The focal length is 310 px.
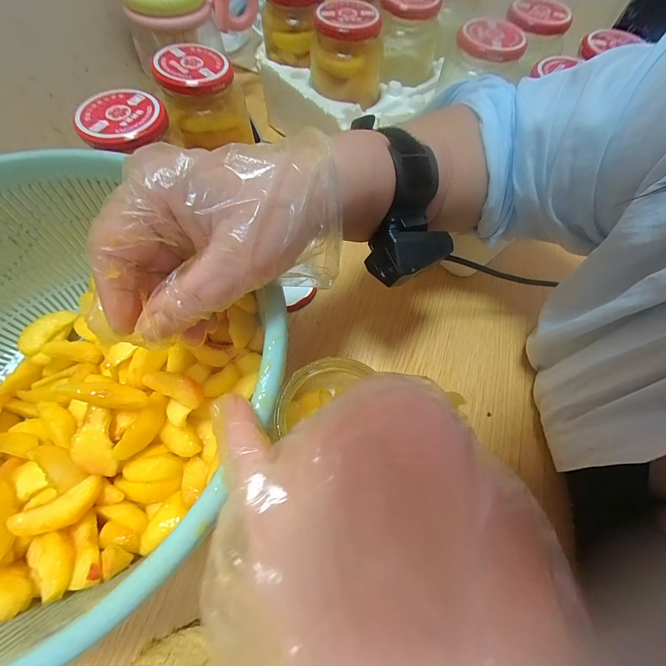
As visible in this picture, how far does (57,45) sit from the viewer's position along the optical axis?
36.7cm

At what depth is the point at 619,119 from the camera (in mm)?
174

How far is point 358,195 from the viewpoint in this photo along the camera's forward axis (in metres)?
0.18

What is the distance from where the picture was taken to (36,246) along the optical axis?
28.4cm

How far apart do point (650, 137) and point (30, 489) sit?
0.43 m

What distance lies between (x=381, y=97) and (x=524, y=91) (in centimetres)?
21.7

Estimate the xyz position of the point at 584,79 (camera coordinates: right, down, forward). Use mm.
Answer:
(161, -161, 195)

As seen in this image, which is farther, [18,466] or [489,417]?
[489,417]

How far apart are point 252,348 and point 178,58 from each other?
0.29 m

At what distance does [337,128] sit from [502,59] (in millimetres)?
178

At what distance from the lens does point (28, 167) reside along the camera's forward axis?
24.3 centimetres

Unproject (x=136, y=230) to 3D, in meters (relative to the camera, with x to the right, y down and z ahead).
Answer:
(-0.083, -0.043, 0.137)

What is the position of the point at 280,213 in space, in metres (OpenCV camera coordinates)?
(-0.025, -0.057, 0.151)

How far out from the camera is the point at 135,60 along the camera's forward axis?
0.45m

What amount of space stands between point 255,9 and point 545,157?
0.50 m

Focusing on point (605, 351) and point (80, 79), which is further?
point (80, 79)

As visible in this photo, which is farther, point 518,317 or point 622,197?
point 518,317

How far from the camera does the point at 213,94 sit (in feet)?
1.00

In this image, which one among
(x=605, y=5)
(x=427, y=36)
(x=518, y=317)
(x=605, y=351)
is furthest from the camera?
(x=605, y=5)

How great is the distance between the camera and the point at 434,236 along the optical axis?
230mm

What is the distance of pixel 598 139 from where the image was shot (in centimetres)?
18.1

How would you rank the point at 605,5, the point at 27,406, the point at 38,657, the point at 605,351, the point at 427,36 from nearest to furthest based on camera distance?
the point at 38,657, the point at 605,351, the point at 27,406, the point at 427,36, the point at 605,5

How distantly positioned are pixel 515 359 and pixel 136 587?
0.33 metres
